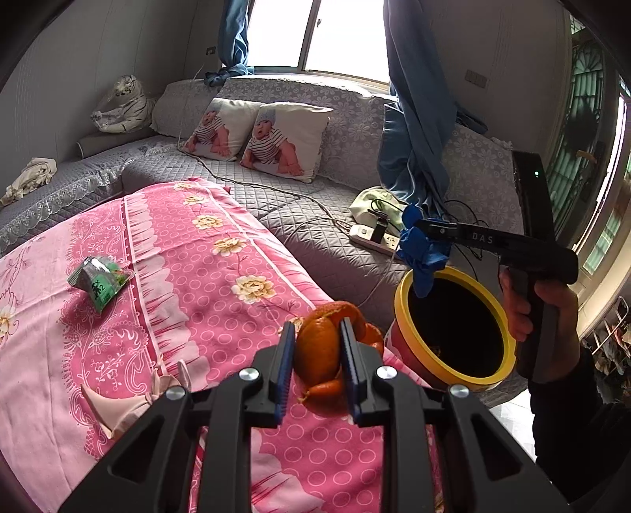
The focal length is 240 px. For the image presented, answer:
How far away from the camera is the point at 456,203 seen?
2.974ft

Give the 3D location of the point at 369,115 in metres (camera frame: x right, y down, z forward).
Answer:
(0.254, -0.728, 0.968)

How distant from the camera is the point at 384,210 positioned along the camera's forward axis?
2.380ft

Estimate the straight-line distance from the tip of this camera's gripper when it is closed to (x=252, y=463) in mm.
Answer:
136

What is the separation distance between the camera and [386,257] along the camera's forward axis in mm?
638

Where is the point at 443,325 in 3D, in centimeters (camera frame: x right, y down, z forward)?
(29.4, 13.2, 49.2)

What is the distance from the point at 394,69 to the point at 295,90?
1.818ft

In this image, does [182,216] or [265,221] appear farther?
[265,221]

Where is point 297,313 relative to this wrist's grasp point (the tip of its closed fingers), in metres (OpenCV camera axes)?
(-0.020, 0.017, 0.141)

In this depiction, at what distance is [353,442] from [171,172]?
43.21 inches

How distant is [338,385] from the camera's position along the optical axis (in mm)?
95

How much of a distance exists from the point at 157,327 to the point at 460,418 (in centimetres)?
28.3

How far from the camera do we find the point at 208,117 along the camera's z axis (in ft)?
3.509

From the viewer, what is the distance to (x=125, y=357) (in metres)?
0.187

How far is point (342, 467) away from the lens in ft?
0.496

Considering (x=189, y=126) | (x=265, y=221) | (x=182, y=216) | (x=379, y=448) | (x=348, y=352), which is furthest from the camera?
(x=189, y=126)

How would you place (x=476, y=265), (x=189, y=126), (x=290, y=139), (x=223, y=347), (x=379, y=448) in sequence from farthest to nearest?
(x=189, y=126)
(x=290, y=139)
(x=476, y=265)
(x=223, y=347)
(x=379, y=448)

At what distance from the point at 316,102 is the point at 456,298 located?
1.118 m

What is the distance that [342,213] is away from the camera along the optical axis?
32.08 inches

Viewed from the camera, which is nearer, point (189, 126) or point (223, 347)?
point (223, 347)

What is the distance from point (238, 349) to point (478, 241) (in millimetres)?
247

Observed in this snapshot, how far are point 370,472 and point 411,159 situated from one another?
962mm

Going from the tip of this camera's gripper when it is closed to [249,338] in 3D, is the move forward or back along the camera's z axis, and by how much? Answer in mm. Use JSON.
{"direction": "forward", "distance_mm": 109}

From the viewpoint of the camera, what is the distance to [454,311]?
18.73 inches

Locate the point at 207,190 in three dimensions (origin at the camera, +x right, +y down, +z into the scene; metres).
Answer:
(-0.233, -0.167, 0.465)

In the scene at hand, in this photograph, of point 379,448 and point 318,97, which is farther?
point 318,97

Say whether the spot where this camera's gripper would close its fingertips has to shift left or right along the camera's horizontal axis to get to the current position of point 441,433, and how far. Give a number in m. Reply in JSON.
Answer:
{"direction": "right", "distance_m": 0.041}
